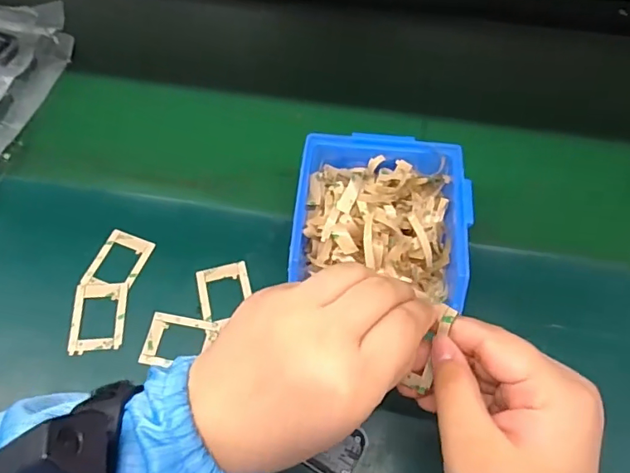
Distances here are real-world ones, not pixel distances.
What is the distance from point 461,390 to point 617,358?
208 millimetres

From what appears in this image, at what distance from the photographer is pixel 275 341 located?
0.701 feet

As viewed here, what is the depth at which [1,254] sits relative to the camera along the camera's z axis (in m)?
0.415

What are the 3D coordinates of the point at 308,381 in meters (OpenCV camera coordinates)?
(-0.003, 0.059, 0.206)

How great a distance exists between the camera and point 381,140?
0.394 meters

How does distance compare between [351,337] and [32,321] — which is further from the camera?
[32,321]

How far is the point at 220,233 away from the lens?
0.412 m

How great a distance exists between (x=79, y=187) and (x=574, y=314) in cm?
43.2

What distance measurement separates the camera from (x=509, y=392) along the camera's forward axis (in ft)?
0.782

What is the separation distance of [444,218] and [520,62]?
1.680ft

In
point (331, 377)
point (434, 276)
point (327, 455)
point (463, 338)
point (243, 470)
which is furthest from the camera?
point (434, 276)

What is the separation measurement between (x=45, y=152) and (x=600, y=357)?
52.9cm

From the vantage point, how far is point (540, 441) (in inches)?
8.67

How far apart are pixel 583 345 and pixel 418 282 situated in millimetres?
149

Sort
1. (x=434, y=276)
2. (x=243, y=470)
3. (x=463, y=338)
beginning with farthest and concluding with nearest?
(x=434, y=276) → (x=463, y=338) → (x=243, y=470)

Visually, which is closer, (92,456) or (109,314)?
(92,456)

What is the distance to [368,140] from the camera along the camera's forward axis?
0.395m

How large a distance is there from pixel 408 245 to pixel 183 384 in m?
0.186

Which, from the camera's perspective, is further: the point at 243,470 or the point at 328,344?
the point at 243,470

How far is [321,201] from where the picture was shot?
1.227ft

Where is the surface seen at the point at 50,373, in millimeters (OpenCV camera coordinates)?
(-195, 101, 371)

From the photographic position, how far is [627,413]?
14.33 inches

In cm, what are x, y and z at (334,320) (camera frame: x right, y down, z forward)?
(0.8, 3.6, 21.6)
